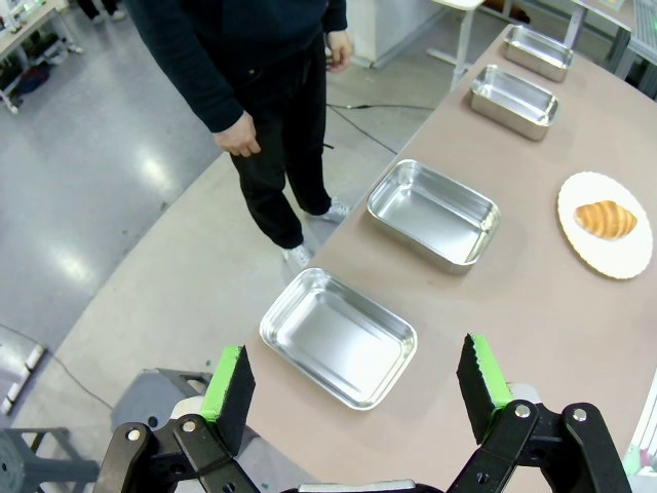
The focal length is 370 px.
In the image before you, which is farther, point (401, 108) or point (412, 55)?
point (412, 55)

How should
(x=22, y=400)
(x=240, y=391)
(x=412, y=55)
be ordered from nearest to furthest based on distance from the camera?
(x=240, y=391) < (x=22, y=400) < (x=412, y=55)

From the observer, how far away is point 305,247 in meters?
1.585

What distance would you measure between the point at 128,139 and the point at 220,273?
123.8 cm

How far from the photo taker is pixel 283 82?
2.636ft

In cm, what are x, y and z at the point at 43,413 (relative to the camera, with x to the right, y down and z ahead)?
(-140.2, 79.3, 132.1)

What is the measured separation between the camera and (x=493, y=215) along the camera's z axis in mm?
532

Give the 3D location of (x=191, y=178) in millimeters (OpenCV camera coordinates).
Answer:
(-727, -391, 1859)

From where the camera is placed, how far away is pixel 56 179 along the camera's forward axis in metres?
2.001

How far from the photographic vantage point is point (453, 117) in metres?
0.690

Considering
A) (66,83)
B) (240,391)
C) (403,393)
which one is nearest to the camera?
(240,391)

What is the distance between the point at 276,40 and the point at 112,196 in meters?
1.665

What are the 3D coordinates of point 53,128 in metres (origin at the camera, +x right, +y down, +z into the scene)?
(-2.185, -0.978, 2.277)

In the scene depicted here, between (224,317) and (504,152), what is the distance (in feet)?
4.084

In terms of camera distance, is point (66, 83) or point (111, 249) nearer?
point (111, 249)

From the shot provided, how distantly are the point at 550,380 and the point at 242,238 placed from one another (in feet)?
4.669

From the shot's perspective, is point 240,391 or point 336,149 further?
point 336,149

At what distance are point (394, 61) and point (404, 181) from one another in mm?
1913

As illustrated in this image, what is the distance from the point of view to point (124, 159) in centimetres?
199.1

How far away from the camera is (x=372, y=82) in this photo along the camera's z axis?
2.053 metres

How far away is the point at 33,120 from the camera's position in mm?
2416

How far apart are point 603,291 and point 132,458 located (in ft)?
2.163

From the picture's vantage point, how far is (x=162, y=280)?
1603mm
